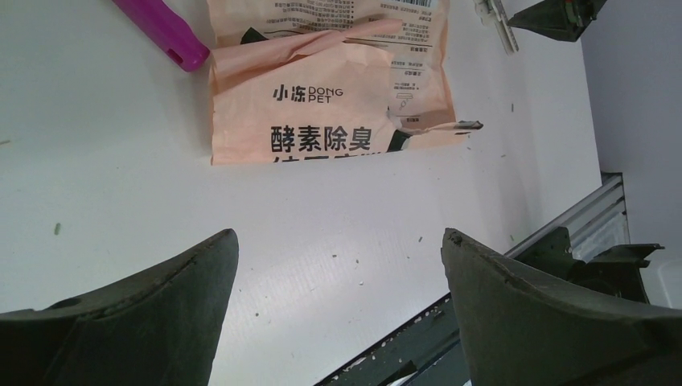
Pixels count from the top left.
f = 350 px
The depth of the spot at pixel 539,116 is 51 centimeters.
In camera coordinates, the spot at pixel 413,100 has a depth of 38 centimeters.
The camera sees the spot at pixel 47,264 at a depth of 23 centimeters.
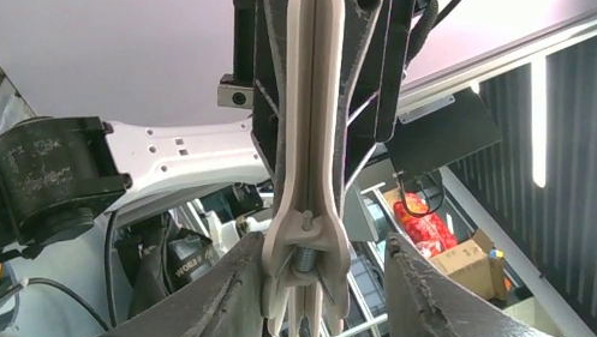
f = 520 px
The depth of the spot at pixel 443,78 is 81 centimeters.
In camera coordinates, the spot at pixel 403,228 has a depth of 442 centimeters.
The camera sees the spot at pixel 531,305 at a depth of 404 centimeters.
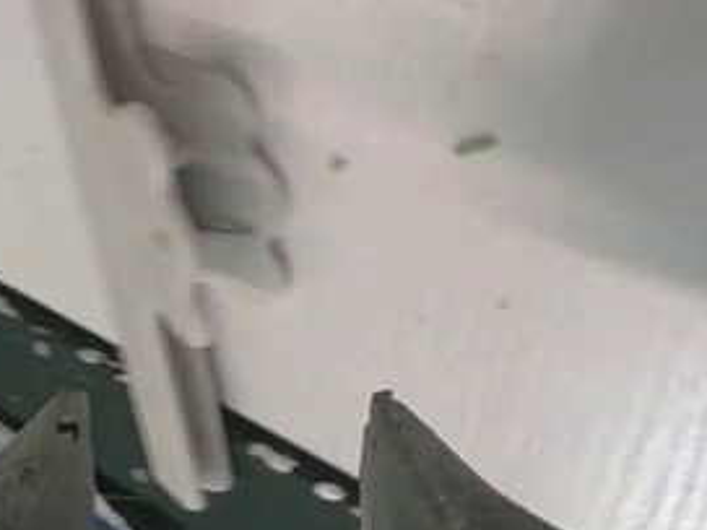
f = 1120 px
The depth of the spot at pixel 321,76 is 18 centimeters.
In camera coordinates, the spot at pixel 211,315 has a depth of 22 centimeters.
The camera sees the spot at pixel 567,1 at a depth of 15 centimeters.
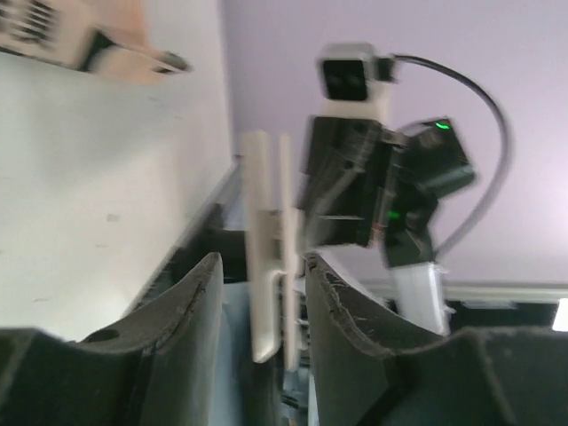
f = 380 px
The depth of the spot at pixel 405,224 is 39 centimeters.
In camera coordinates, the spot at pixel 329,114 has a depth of 32 centimeters.
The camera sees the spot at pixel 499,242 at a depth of 80 centimeters.
